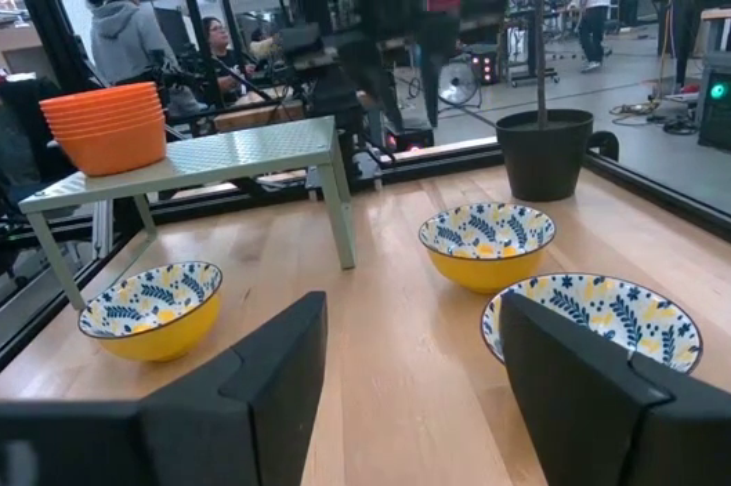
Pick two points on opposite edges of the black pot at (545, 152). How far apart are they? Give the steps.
True span ≈ 10.6 cm
Edge pixels: (505, 155), (583, 155)
Apparent span = 583 − 505 = 78 px
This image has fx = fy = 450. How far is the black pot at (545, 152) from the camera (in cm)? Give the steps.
Distance = focal length × true span ÷ apparent span = 450 × 10.6 ÷ 78 = 61.2 cm
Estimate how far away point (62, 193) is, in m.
0.495
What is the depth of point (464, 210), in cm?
50.6
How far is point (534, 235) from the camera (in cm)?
46.1
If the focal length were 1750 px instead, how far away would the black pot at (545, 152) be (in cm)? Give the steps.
Distance = focal length × true span ÷ apparent span = 1750 × 10.6 ÷ 78 = 237.8 cm
